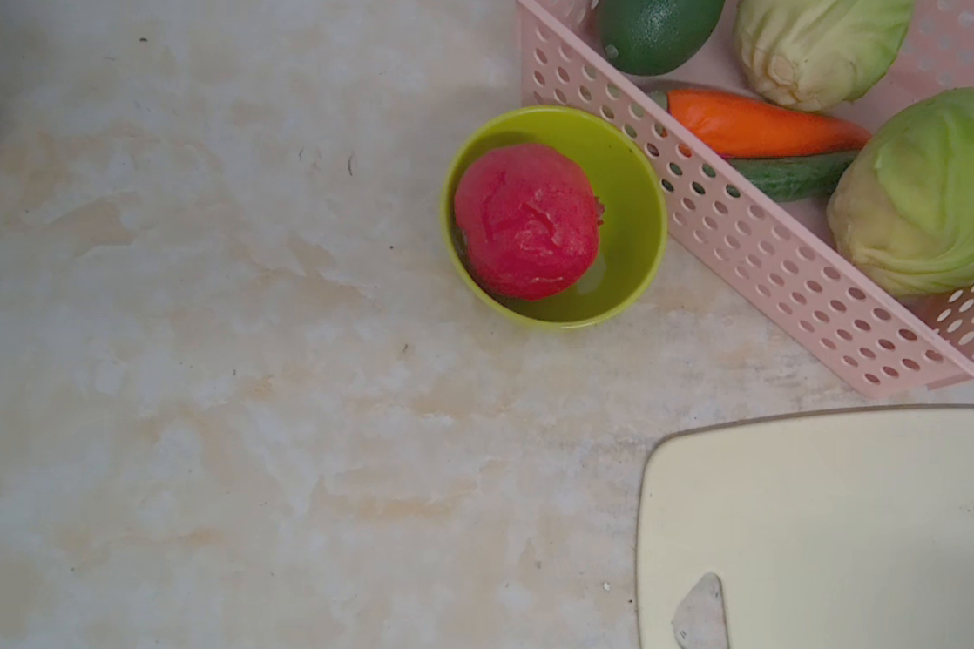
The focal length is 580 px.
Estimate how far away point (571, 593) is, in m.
0.29
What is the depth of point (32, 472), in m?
0.28
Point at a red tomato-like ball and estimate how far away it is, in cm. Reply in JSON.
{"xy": [524, 204], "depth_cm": 26.1}
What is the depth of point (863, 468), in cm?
32.5
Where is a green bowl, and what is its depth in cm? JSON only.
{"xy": [611, 160], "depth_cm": 30.0}
